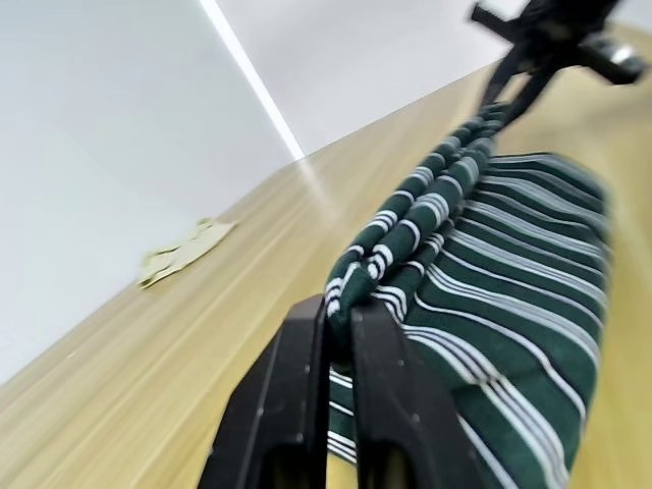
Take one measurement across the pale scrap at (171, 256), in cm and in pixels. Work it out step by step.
Real span ~ 21.9 cm
Edge pixels: (138, 278), (226, 223)
Span in pixels = sqrt((226 - 138)**2 + (278 - 223)**2) = 104 px
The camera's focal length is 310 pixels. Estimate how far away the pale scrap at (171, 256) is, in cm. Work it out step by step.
Distance from the camera = focal length * real span / span in pixels = 310 * 21.9 / 104 = 65.3 cm
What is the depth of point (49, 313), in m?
0.575
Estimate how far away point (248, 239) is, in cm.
56.1
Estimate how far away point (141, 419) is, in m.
0.253
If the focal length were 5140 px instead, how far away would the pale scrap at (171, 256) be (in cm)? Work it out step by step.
Distance from the camera = focal length * real span / span in pixels = 5140 * 21.9 / 104 = 1082.4 cm
